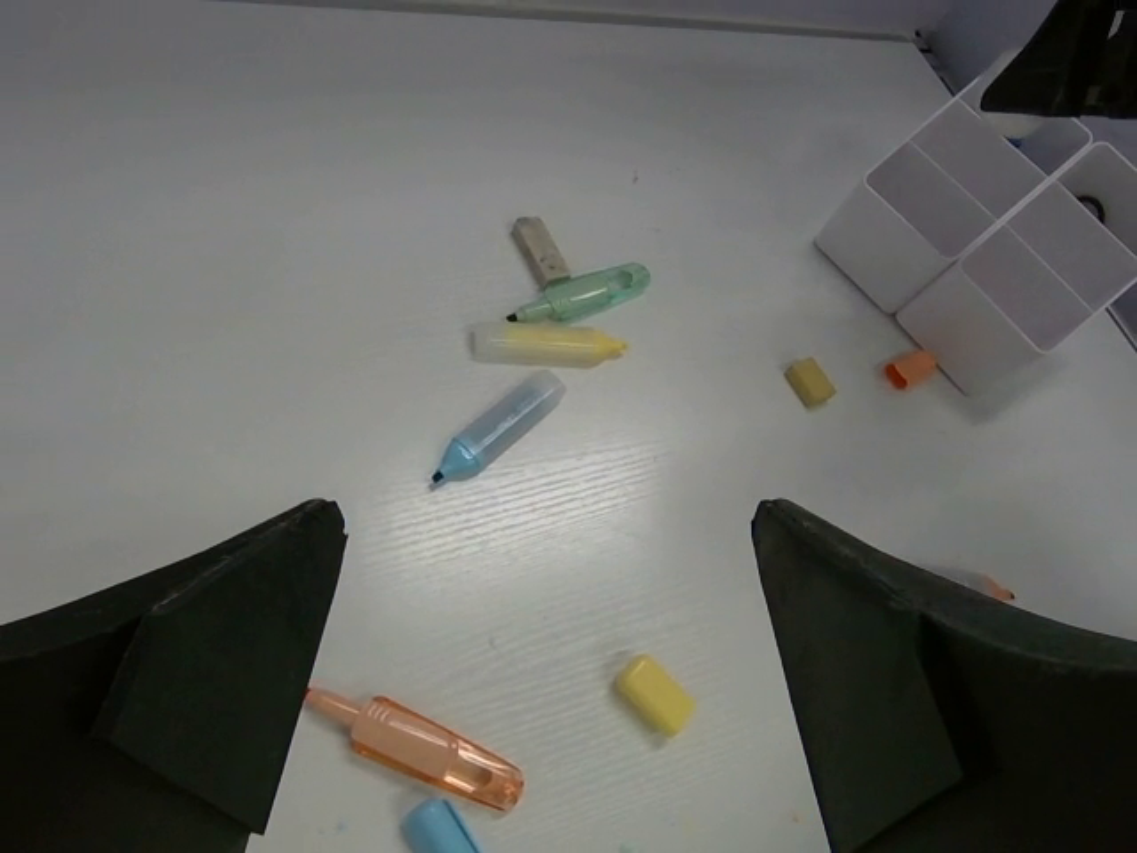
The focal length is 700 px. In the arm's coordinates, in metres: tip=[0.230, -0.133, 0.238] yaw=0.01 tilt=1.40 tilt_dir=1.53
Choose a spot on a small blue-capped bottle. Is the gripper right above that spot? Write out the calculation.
Small blue-capped bottle: pixel (535, 398)
Where the gripper would land: (436, 686)
Error right in the image ~ 0.045 m
Error up in the image ~ 0.167 m
Image right, in the arm's axes = (cos(yaw), sin(yaw)) = (cos(0.01), sin(0.01)) = (1.000, 0.010)
Image up, in the arm's axes = (-sin(yaw), cos(yaw)) = (-0.010, 1.000)
Move = error right * image right + error up * image up = 0.045 * (1.000, 0.010) + 0.167 * (-0.010, 1.000) = (0.043, 0.167) m
New position = tip + move = (0.230, -0.133) + (0.043, 0.167) = (0.273, 0.034) m
Length of the move = sqrt(0.043**2 + 0.167**2) = 0.172 m
Lined up (within 0.02 m)? 0.172 >= 0.02, so no
